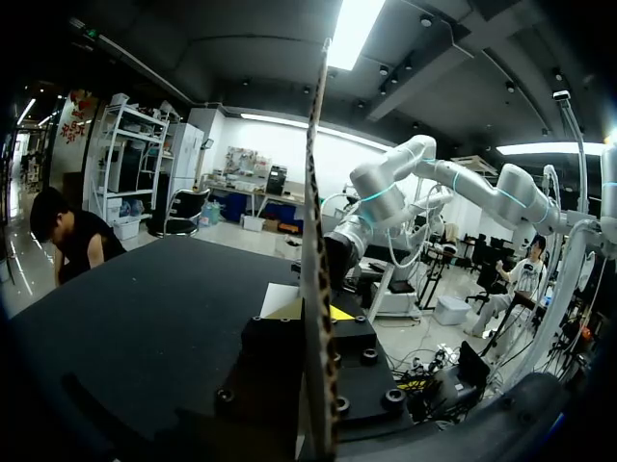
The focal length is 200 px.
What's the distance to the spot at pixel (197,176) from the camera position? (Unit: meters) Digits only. 4.1
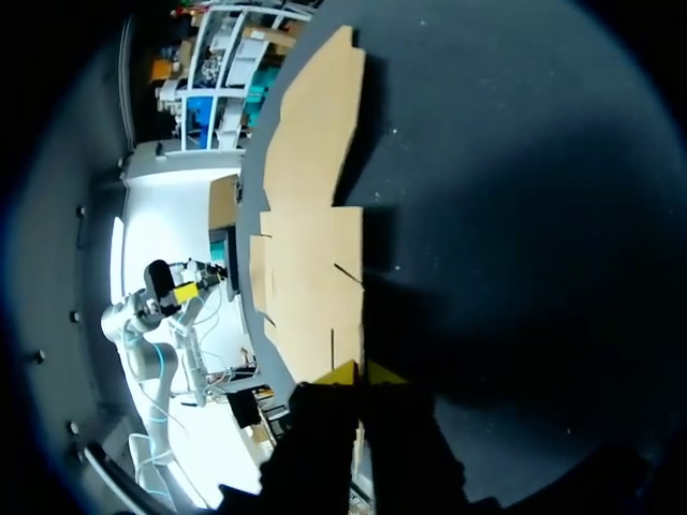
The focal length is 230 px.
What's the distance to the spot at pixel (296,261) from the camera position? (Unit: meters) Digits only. 0.2
